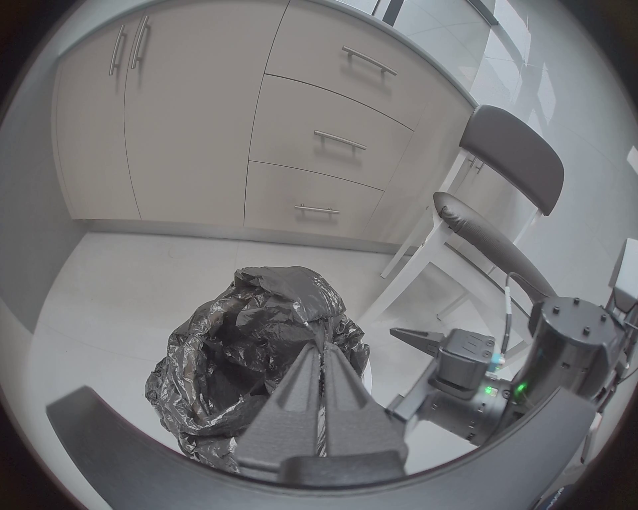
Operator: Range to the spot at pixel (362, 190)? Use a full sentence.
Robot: The z-distance from the camera to the spot at pixel (362, 190) is 548 mm.
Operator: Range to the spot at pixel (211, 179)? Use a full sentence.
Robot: The z-distance from the camera to the spot at pixel (211, 179) is 411 mm.
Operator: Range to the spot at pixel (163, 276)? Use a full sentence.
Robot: The z-distance from the camera to the spot at pixel (163, 276) is 431 mm.
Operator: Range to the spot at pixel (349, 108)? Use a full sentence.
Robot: The z-distance from the camera to the spot at pixel (349, 108) is 355 mm.
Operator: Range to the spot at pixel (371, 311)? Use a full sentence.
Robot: The z-distance from the camera to the spot at pixel (371, 311) is 380 mm.
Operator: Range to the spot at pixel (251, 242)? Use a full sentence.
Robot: The z-distance from the camera to the spot at pixel (251, 242) is 667 mm.
